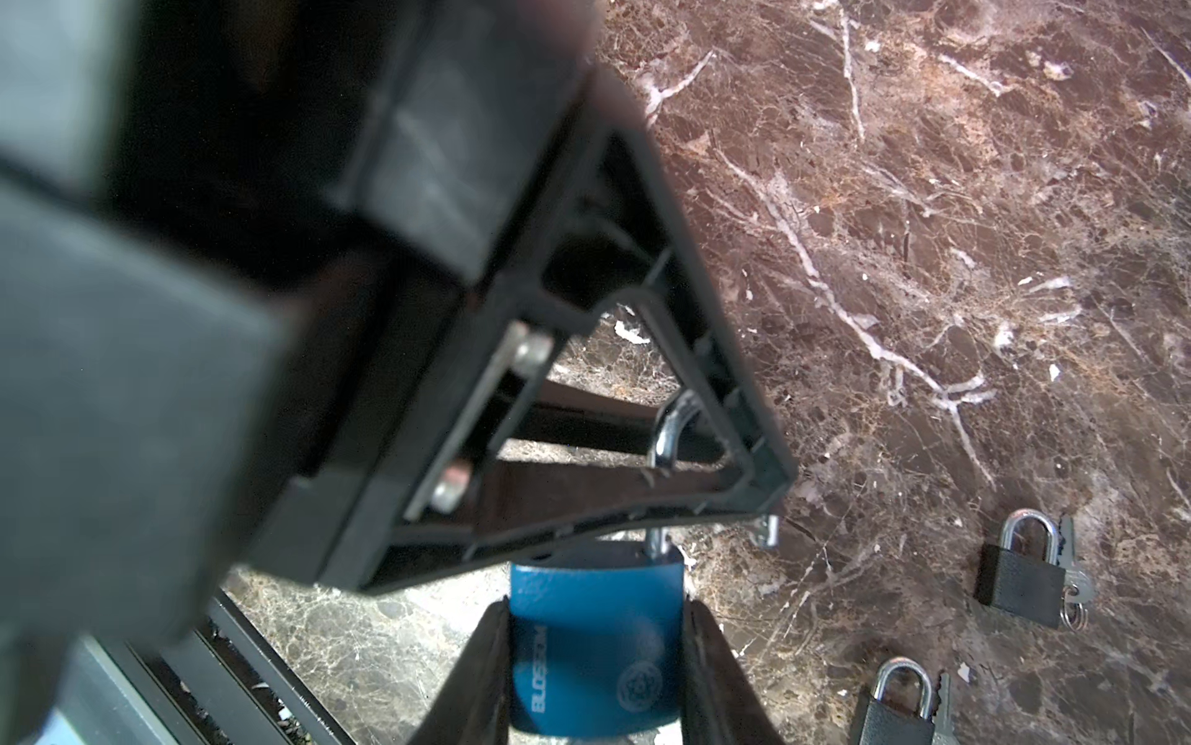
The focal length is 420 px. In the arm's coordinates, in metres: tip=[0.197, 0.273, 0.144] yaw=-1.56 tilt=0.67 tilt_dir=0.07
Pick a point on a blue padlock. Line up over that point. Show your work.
Blue padlock: pixel (596, 638)
Spot straight below the gripper: (586, 625)
Offset right in the picture ≈ 0.003 m
Offset up in the picture ≈ 0.002 m
Picture right, in the arm's axes = (cos(yaw), sin(yaw)) = (cos(-1.56), sin(-1.56)) = (0.011, -1.000)
Picture up, in the arm's axes = (-sin(yaw), cos(yaw)) = (1.000, 0.011)
Move = offset right * picture right + offset up * picture up = 0.003 * (0.011, -1.000) + 0.002 * (1.000, 0.011) = (0.002, -0.003) m
Goal = tip + move = (0.197, 0.273) + (0.002, -0.003) = (0.199, 0.270) m
Length of the move = sqrt(0.002^2 + (-0.003)^2) = 0.004 m
Lined up before moving (within 0.02 m)? 0.004 < 0.02, so yes
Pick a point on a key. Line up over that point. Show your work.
Key: pixel (1074, 581)
Spot straight below the gripper: (586, 625)
Offset right in the picture ≈ 0.242 m
Offset up in the picture ≈ -0.019 m (measured parallel to the ground, though from here the point appears above the landing spot)
Picture right, in the arm's axes = (cos(yaw), sin(yaw)) = (cos(-1.56), sin(-1.56)) = (0.011, -1.000)
Picture up, in the arm's axes = (-sin(yaw), cos(yaw)) = (1.000, 0.011)
Move = offset right * picture right + offset up * picture up = 0.242 * (0.011, -1.000) + (-0.019) * (1.000, 0.011) = (-0.016, -0.242) m
Goal = tip + move = (0.197, 0.273) + (-0.016, -0.242) = (0.181, 0.031) m
Length of the move = sqrt((-0.016)^2 + (-0.242)^2) = 0.243 m
Lined up before moving (within 0.02 m)? 0.243 >= 0.02, so no
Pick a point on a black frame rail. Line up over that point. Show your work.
Black frame rail: pixel (258, 671)
Spot straight below the gripper: (586, 625)
Offset right in the picture ≈ -0.181 m
Offset up in the picture ≈ -0.063 m
Picture right, in the arm's axes = (cos(yaw), sin(yaw)) = (cos(-1.56), sin(-1.56)) = (0.011, -1.000)
Picture up, in the arm's axes = (-sin(yaw), cos(yaw)) = (1.000, 0.011)
Move = offset right * picture right + offset up * picture up = -0.181 * (0.011, -1.000) + (-0.063) * (1.000, 0.011) = (-0.065, 0.180) m
Goal = tip + move = (0.197, 0.273) + (-0.065, 0.180) = (0.132, 0.453) m
Length of the move = sqrt((-0.065)^2 + 0.180^2) = 0.191 m
Lined up before moving (within 0.02 m)? 0.191 >= 0.02, so no
